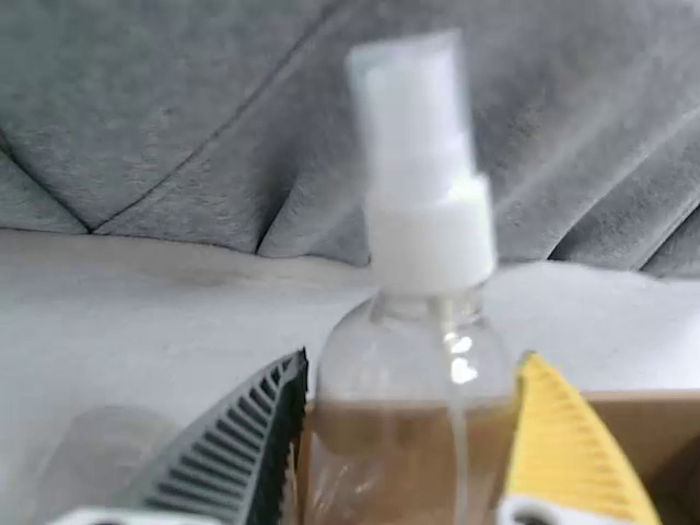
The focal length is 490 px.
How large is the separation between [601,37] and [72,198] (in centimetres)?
23.4

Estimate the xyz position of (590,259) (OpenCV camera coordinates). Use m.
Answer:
(0.167, -0.003, 0.346)

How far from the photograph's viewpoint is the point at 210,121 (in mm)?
188

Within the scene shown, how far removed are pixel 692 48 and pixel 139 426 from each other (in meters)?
0.257

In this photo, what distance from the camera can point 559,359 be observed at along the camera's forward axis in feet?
0.896

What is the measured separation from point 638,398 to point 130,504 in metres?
0.163

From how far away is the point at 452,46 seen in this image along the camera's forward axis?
0.539 feet

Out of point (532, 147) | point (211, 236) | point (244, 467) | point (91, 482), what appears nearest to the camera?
point (244, 467)

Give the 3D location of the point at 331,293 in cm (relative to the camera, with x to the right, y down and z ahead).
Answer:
(-1.2, 1.7, 29.1)

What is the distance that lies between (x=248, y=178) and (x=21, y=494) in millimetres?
142

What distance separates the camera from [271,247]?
27.8cm

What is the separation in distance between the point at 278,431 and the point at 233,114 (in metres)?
0.128

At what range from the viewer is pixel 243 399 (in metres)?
0.099

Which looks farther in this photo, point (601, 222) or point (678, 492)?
point (601, 222)

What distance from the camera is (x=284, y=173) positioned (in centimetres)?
21.7

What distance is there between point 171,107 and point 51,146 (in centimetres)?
5.9

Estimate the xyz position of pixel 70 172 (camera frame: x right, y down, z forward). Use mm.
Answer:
(-123, -40, 217)

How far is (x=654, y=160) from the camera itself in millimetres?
259

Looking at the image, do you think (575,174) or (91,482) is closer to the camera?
(91,482)

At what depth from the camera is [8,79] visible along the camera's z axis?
0.171 metres

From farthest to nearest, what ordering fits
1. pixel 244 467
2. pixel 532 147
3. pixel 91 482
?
pixel 532 147 > pixel 91 482 > pixel 244 467

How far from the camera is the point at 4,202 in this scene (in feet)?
0.768

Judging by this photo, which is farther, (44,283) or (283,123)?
(44,283)
